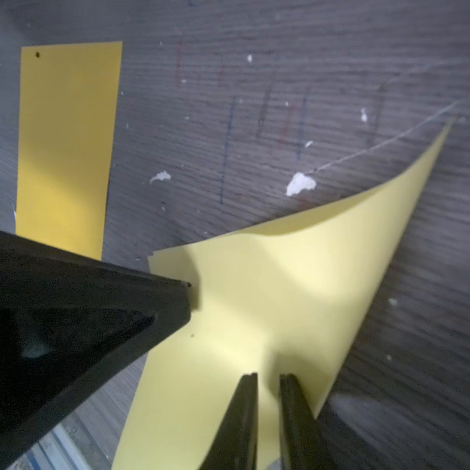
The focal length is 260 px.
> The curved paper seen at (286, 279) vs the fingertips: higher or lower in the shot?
higher
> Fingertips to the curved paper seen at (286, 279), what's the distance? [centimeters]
3.7 cm
